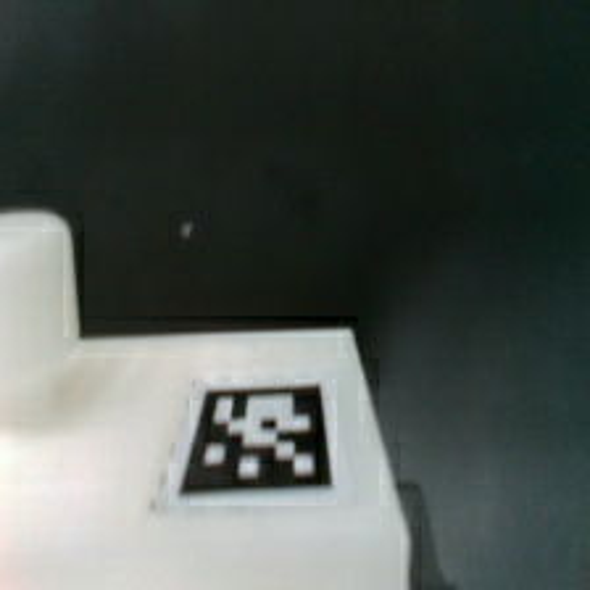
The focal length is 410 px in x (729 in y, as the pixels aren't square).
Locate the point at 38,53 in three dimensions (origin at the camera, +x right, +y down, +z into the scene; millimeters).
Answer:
(-57, -29, 92)

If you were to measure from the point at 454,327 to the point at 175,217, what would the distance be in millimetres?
68

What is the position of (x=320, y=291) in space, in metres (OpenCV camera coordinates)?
(0.005, 0.000, 0.099)

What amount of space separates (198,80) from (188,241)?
0.02 m

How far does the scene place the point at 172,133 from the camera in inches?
3.70

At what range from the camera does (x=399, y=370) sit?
0.10m

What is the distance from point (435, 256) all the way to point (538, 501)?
0.153 feet

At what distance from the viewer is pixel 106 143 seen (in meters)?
0.09

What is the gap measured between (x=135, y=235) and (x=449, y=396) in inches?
3.10

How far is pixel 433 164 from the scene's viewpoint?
0.10 metres

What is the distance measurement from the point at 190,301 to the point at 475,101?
70 millimetres

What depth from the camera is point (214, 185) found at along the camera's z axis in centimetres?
9.6

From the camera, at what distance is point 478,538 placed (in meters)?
0.11

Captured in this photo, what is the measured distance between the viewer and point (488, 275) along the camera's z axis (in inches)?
3.92

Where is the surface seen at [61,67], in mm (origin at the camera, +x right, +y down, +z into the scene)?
(-52, -28, 92)

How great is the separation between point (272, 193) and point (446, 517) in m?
0.07

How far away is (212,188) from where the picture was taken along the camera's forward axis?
3.77 inches

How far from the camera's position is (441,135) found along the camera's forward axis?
95mm
